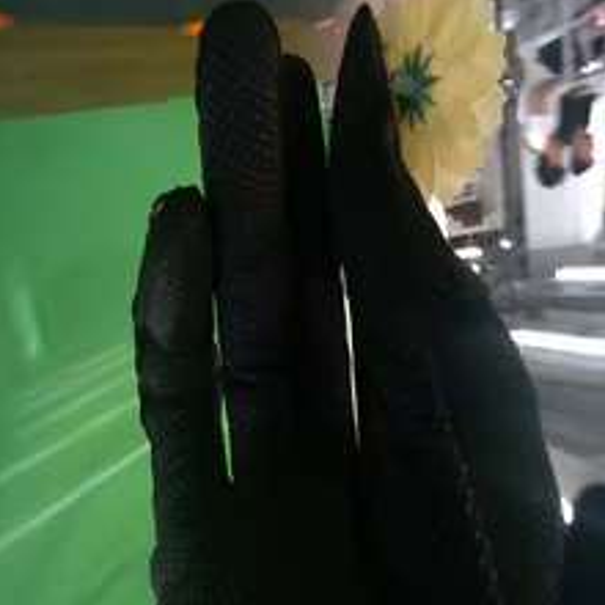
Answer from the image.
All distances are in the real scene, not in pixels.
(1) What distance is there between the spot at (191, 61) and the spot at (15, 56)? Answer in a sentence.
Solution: Measured point to point, the spot at (191, 61) and the spot at (15, 56) are 144 millimeters apart.
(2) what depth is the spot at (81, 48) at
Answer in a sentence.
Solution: The distance from the camera to the spot at (81, 48) is 257 millimeters.
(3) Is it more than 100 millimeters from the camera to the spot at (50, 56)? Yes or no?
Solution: Yes.
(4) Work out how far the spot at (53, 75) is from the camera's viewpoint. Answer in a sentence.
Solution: From where the picture was taken, the spot at (53, 75) is about 275 millimeters away.
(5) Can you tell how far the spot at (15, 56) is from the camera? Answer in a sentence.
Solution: As far as I can tell, the spot at (15, 56) is 242 millimeters from the camera.
